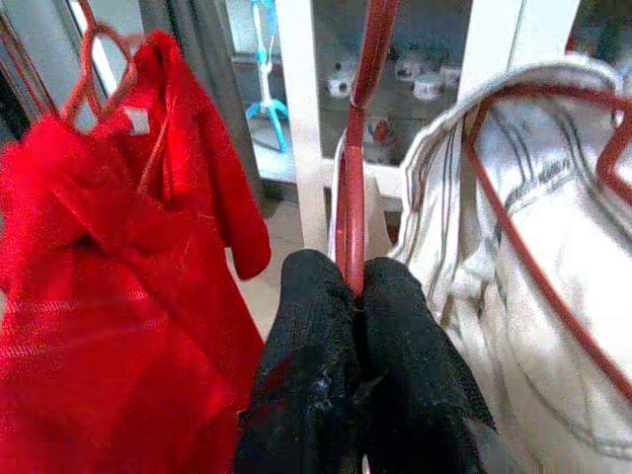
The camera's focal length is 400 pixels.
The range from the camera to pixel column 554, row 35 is 0.507 m.
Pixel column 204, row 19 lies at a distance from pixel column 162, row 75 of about 0.747 m.
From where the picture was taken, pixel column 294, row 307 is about 0.072 m away.
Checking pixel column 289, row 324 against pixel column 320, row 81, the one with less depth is pixel column 289, row 324.
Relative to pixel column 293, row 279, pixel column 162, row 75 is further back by 0.250 m.
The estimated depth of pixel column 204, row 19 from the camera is 0.957 m.
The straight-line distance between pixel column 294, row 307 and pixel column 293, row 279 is 0.011 m.
